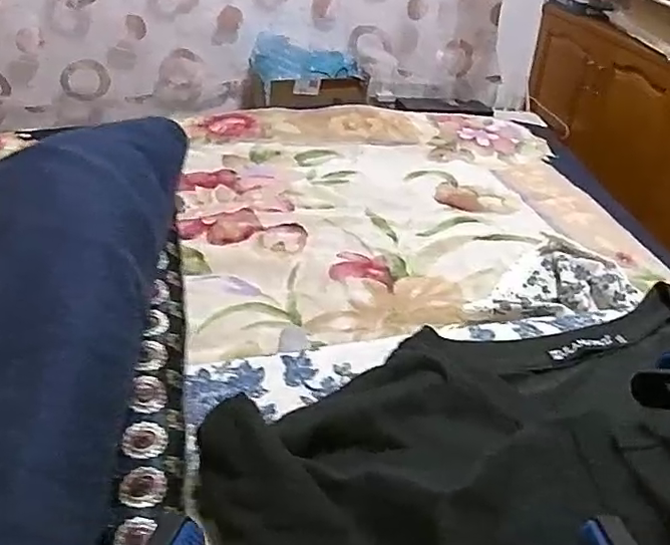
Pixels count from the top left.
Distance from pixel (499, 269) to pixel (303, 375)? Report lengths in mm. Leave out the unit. 596
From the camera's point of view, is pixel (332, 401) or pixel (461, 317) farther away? pixel (461, 317)
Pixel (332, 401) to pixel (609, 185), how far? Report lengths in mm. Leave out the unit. 1719
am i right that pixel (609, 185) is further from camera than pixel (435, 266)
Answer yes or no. Yes.
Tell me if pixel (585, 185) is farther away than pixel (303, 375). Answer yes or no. Yes.
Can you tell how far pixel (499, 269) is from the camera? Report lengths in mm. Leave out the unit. 845
